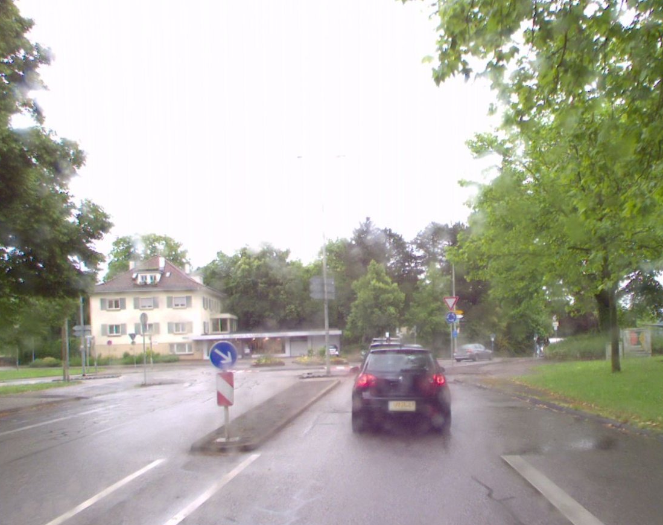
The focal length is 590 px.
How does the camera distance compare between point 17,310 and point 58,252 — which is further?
point 17,310

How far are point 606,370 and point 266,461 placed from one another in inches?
583

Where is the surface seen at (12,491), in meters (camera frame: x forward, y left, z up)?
(6.38, 3.47, -2.48)

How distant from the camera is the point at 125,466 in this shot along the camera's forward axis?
7.52 m

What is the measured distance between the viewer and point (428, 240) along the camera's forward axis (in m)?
77.7

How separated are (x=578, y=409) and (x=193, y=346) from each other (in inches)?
2615

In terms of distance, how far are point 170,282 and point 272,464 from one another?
71.2 meters

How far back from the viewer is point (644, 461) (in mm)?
6862

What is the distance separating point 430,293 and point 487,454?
6169 centimetres

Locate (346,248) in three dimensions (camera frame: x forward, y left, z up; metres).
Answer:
(79.87, -2.31, 1.68)

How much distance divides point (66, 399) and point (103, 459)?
15015 mm

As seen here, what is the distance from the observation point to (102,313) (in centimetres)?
7431

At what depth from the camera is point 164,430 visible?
35.7 feet

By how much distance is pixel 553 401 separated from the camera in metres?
13.2

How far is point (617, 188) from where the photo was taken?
8.82 m

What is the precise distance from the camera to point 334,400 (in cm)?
1532

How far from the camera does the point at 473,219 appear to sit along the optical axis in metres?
20.1

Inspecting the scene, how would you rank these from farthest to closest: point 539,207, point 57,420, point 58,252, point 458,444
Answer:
1. point 58,252
2. point 539,207
3. point 57,420
4. point 458,444

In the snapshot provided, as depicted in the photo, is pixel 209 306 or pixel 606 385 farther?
pixel 209 306

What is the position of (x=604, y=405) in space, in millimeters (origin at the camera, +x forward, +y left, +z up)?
(11735, -5776, -2962)

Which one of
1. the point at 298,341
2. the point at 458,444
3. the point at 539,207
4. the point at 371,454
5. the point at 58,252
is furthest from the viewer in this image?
the point at 298,341

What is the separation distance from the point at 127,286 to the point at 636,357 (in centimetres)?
6382

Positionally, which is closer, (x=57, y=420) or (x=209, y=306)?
(x=57, y=420)
